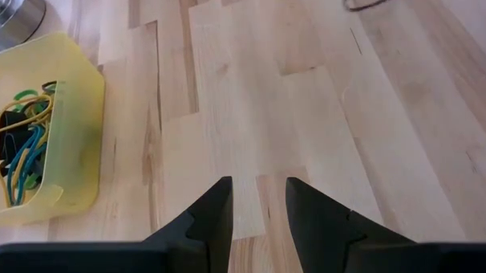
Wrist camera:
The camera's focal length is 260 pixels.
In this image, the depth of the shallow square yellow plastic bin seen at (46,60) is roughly 11.6 inches.
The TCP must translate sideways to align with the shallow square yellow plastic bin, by 9.0 inches to the left.
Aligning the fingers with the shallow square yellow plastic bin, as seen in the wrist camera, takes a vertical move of 1.7 inches up.
